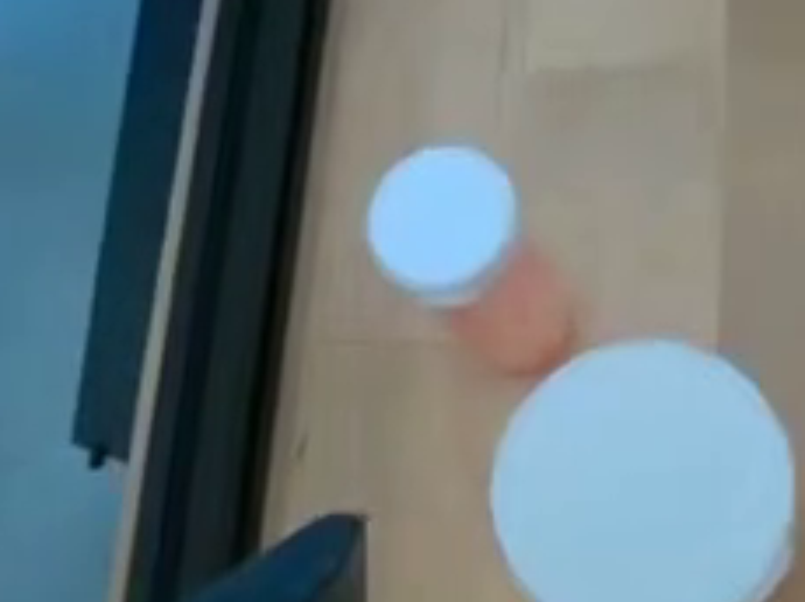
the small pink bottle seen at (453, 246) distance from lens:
18.9 centimeters.
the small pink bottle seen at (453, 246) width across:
2.0 centimeters.
